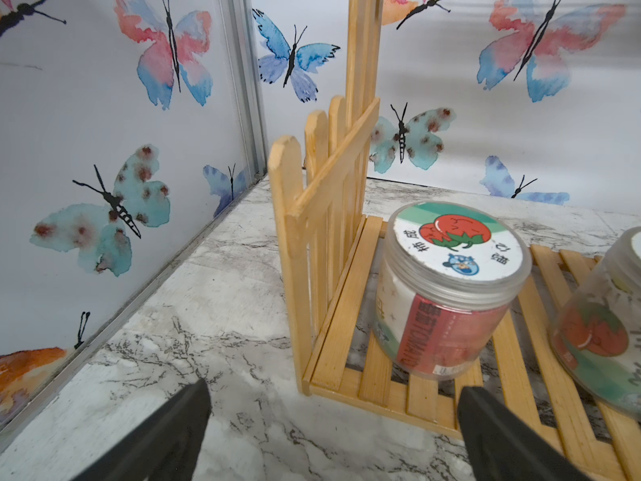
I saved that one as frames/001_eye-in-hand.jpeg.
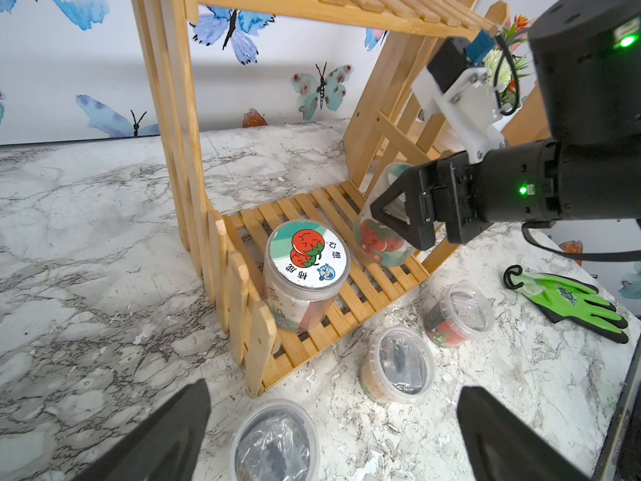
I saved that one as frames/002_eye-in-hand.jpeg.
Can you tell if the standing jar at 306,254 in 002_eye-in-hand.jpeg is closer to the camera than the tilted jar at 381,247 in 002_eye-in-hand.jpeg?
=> yep
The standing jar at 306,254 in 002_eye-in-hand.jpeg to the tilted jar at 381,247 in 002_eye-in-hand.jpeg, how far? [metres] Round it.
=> Close to 0.10 m.
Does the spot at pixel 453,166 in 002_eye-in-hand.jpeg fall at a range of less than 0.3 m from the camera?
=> yep
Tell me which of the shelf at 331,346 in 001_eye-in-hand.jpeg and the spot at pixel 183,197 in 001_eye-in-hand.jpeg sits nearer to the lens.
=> The closer one is the shelf at 331,346 in 001_eye-in-hand.jpeg.
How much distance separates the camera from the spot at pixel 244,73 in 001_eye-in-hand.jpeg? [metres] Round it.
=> Approximately 0.46 m.
